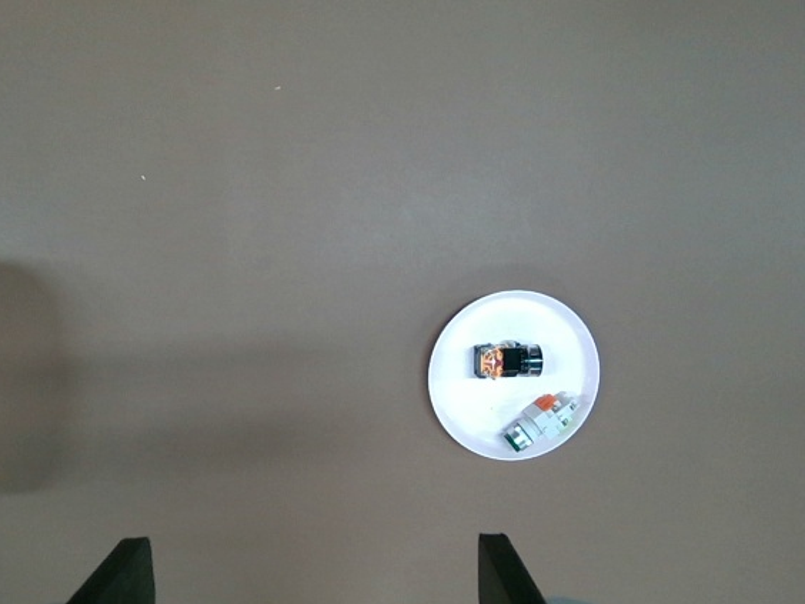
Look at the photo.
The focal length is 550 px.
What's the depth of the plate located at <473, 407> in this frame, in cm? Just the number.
60.7
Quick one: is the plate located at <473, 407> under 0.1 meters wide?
nope
